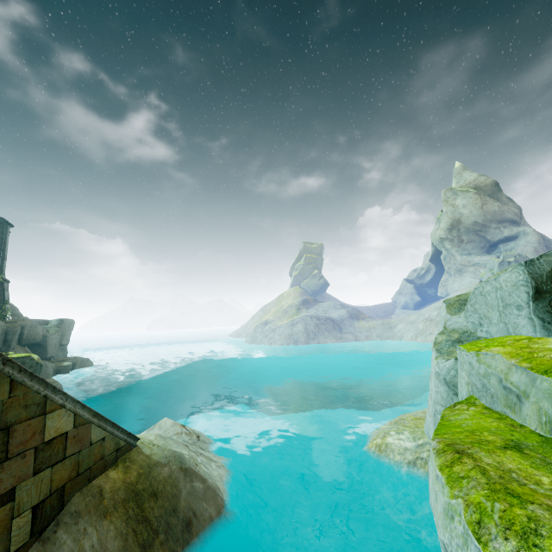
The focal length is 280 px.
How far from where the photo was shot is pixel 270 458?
8.56 meters

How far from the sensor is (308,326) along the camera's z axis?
4438cm

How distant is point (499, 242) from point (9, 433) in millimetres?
59954

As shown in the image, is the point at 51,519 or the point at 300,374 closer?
the point at 51,519

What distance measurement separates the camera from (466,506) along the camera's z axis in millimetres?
2150

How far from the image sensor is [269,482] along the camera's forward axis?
7.46 m

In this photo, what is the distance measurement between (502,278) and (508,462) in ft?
14.3

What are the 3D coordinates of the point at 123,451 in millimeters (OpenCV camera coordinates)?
(-3027, 3490, 5488)

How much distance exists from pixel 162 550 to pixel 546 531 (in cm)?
541

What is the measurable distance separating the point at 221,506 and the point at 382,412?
9303mm

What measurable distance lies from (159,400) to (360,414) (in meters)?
36.5

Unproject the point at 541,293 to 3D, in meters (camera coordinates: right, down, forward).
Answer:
(4.97, 0.33, 5.17)

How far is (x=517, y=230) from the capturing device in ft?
149

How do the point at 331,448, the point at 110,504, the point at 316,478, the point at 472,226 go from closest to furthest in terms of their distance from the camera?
the point at 110,504 → the point at 316,478 → the point at 331,448 → the point at 472,226

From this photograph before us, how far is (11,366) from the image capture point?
3691 mm

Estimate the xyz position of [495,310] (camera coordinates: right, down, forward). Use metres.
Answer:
(4.59, 0.73, 5.77)

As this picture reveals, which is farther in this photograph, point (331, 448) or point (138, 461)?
point (331, 448)

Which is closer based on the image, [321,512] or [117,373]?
[321,512]

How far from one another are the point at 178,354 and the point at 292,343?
41.5 metres

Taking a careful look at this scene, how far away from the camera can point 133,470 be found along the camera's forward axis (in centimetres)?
526

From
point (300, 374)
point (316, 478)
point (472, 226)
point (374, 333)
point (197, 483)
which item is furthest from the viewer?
point (472, 226)

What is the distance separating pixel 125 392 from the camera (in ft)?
172

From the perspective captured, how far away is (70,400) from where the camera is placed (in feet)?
14.8
